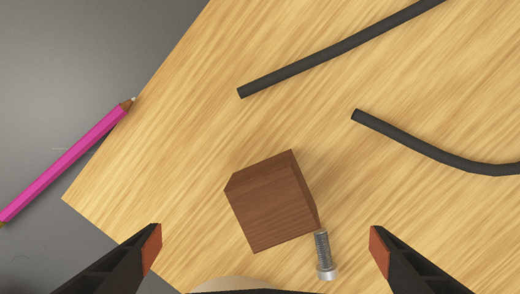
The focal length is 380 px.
Advance the TCP 1 inch along its approach direction: would it remain short of the bolt? Reply YES or NO. YES.
What is the vertical displacement of the spot at (477,47) from the gripper axis in the tool frame? Answer in a sentence. In end-effector coordinates, the vertical delta from the gripper's pointing axis to the spot at (477,47) is 2.7 inches up.
In order to align with the pencil, should the arm translate left or right? Answer in a sentence. With the gripper as reference, the pencil sits to the left.
